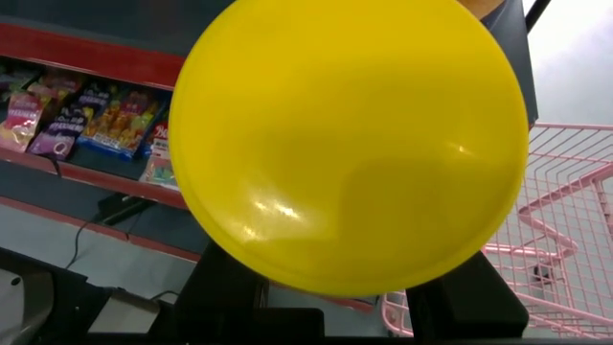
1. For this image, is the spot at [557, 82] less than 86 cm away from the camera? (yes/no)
no
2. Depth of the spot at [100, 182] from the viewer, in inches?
The camera is 31.4 in from the spot at [100, 182].
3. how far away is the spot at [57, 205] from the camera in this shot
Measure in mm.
That's 1176 mm.
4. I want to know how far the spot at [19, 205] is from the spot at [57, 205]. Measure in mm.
About 180 mm apart.
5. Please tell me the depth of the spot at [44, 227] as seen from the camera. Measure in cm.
About 122.8 cm from the camera.
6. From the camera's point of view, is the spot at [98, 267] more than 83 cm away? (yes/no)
yes
